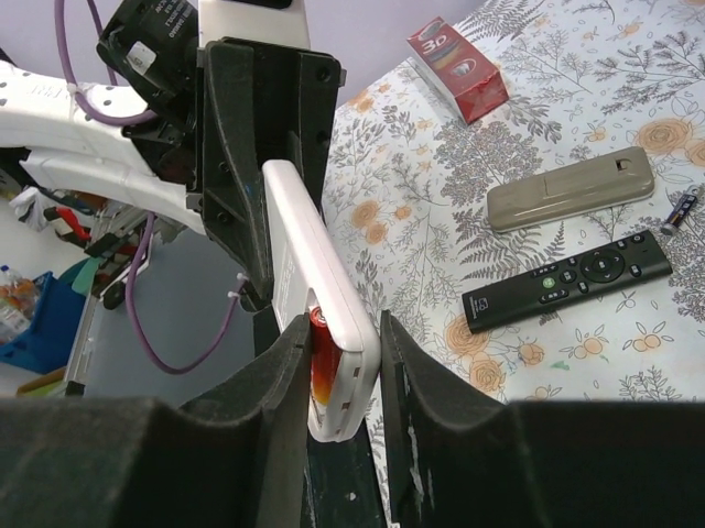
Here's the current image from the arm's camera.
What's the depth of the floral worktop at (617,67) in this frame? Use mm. Close to 428 millimetres.
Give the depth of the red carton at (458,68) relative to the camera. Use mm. 506 millimetres.
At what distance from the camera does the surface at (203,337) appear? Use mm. Roughly 595 millimetres from the viewpoint.
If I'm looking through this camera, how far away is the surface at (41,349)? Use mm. The camera is 1984 millimetres from the surface at (41,349).
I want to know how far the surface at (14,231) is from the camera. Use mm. Close to 2207 millimetres.
